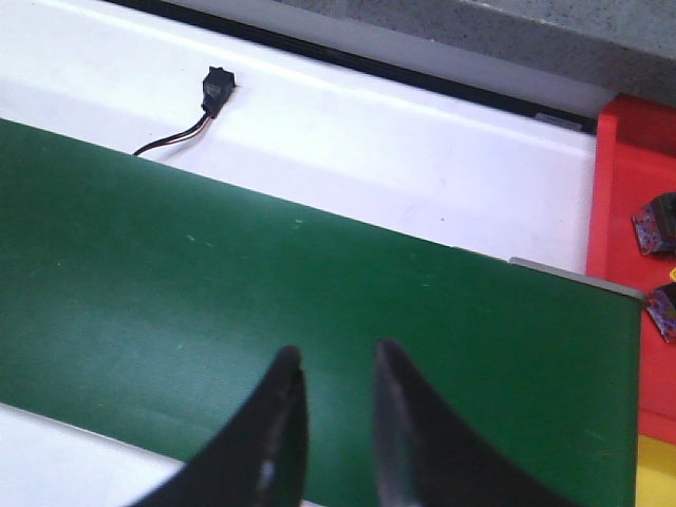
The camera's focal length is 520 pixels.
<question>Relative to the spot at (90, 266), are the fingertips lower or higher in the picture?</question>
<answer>Lower.</answer>
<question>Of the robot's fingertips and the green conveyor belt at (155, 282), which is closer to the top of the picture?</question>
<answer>The green conveyor belt at (155, 282).</answer>
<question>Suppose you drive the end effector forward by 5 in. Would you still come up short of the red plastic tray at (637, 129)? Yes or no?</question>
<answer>Yes.</answer>
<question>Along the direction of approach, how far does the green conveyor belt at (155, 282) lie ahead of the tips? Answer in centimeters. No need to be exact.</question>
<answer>Approx. 16 cm.</answer>
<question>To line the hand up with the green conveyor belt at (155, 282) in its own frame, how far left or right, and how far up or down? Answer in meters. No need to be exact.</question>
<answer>Left: 0.10 m; down: 0.05 m.</answer>
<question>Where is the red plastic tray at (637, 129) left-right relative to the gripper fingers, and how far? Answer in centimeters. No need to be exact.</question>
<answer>Right: 23 cm.</answer>
